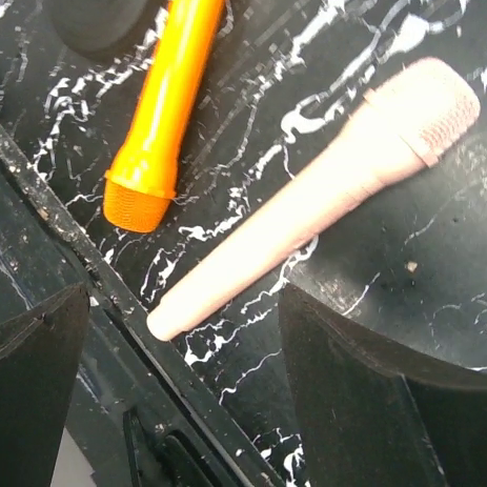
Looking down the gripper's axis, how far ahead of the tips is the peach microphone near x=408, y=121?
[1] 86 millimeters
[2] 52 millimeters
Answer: 1
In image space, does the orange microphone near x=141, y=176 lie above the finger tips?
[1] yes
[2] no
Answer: 1
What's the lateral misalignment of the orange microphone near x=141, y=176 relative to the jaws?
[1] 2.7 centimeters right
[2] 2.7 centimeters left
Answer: 2
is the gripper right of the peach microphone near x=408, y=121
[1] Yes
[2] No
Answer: 2
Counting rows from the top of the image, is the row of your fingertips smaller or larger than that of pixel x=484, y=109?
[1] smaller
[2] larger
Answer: 2
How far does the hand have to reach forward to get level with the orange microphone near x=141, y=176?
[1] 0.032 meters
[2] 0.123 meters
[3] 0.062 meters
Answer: 2
